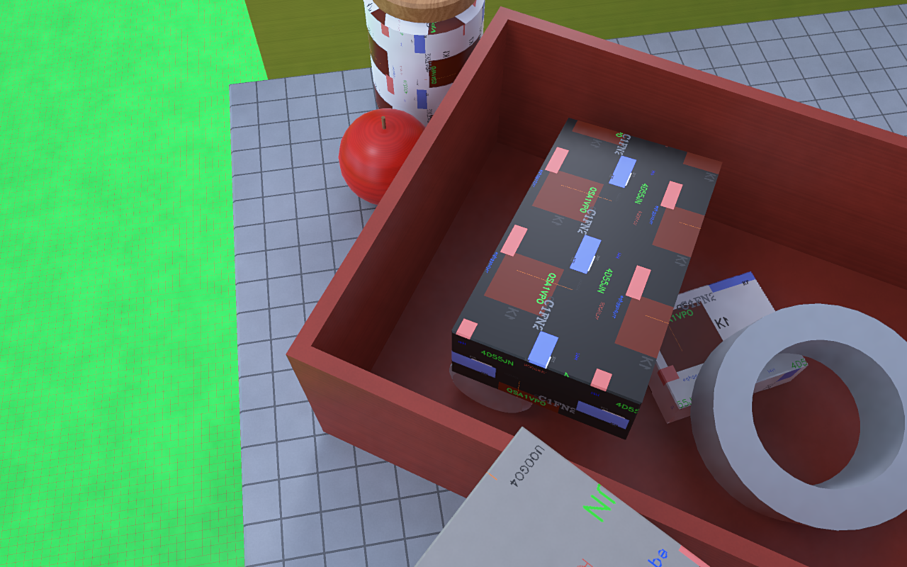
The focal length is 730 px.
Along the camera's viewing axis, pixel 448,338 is 48 centimetres out.
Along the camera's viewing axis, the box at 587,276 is 38 centimetres out.
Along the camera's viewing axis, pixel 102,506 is 123 centimetres out.
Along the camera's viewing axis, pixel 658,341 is 35 centimetres out.
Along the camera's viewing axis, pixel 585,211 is 41 centimetres out.
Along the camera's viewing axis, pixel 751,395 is 38 centimetres out.
